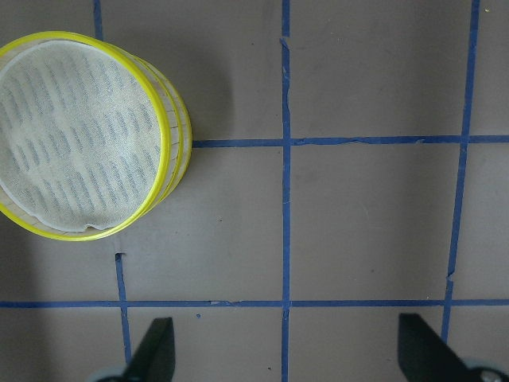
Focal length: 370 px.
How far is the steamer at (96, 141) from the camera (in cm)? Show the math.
Real size ≈ 20.6 cm
Opposite edges: (96, 40), (96, 239)
Size in pixels = 239 − 40 = 199 px
Distance from the camera = focal length × real size / size in pixels = 370 × 20.6 / 199 = 38.3 cm
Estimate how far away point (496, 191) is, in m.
0.499
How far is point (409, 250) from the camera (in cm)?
51.9
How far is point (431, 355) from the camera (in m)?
0.117
